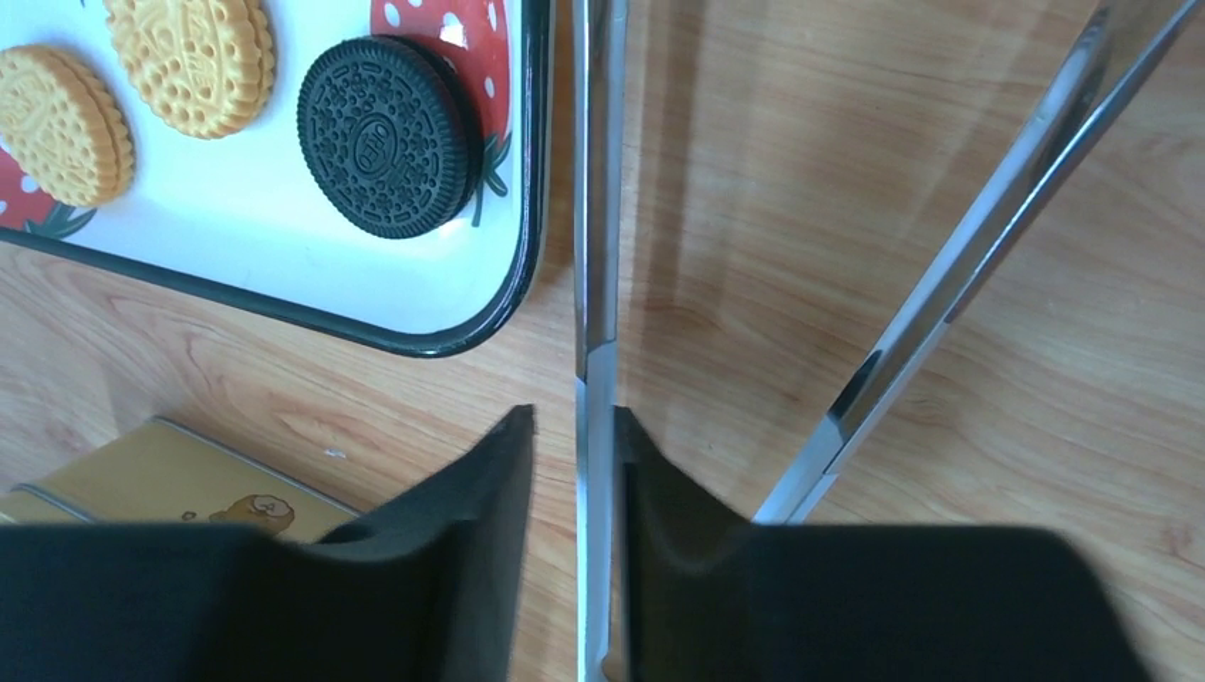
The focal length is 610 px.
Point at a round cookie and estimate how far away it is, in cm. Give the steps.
Pixel: (64, 131)
Edges: (66, 53), (66, 203)
Apparent span = 203 − 53 = 150 px
Physical span ≈ 4.7 cm
Distance from the camera = focal length × physical span / apparent span = 610 × 4.7 / 150 = 19.1 cm
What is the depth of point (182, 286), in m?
0.192
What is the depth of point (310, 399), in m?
0.216
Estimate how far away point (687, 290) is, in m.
0.144
